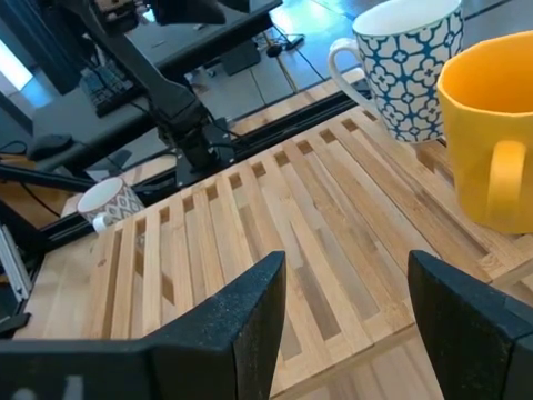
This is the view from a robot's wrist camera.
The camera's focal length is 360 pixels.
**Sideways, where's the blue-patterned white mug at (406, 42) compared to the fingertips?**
Probably 2.1 inches right.

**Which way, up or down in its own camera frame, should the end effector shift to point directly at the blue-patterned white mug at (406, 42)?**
I'd say up.

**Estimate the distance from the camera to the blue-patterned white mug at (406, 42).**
Approximately 10.2 inches.

